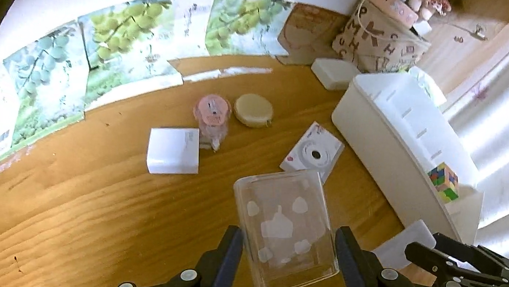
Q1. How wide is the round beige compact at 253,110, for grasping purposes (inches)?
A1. Approx. 2.0 inches.

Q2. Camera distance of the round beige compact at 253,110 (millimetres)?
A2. Approx. 284 millimetres.

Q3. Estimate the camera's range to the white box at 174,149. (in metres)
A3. Approx. 0.205 metres.

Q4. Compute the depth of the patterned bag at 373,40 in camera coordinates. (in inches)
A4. Approx. 15.2 inches.

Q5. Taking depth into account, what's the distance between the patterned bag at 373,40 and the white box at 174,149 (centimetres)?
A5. Approx. 43.0 centimetres.

